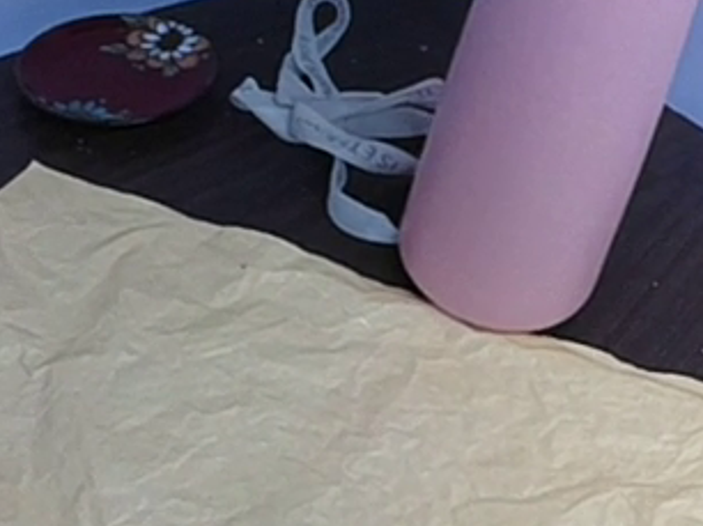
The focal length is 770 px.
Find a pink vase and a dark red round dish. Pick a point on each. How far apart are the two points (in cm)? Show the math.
Pink vase: at (570, 42), depth ≈ 32.8 cm
Dark red round dish: at (106, 70), depth ≈ 54.2 cm
Offset in the image plane ≈ 31.8 cm
Depth offset = 54.2 - 32.8 = 21.4 cm
Distance = √(offset in the image plane² + depth offset²) = √(31.8² + 21.4²) = 38.3 cm
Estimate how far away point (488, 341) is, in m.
0.427
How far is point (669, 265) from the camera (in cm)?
52.5
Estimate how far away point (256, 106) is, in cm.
52.4
